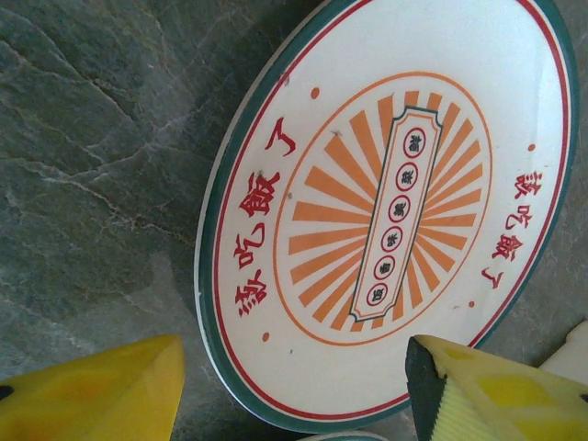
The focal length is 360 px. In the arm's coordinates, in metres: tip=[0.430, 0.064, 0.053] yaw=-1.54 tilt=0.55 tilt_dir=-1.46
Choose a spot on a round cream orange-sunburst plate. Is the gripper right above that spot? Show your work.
Round cream orange-sunburst plate: pixel (390, 174)
Where the gripper would land: (250, 302)
Error right in the picture: about 0.061 m
Error up in the picture: about 0.032 m
Picture right, in the arm's axes = (cos(yaw), sin(yaw)) = (cos(-1.54), sin(-1.54)) = (0.031, -1.000)
Picture up, in the arm's axes = (-sin(yaw), cos(yaw)) = (1.000, 0.031)
Move = error right * picture right + error up * picture up = 0.061 * (0.031, -1.000) + 0.032 * (1.000, 0.031) = (0.034, -0.060) m
New position = tip + move = (0.430, 0.064) + (0.034, -0.060) = (0.464, 0.004) m
Length of the move = sqrt(0.034^2 + (-0.060)^2) = 0.069 m
Lined up (within 0.02 m)? 0.069 >= 0.02, so no
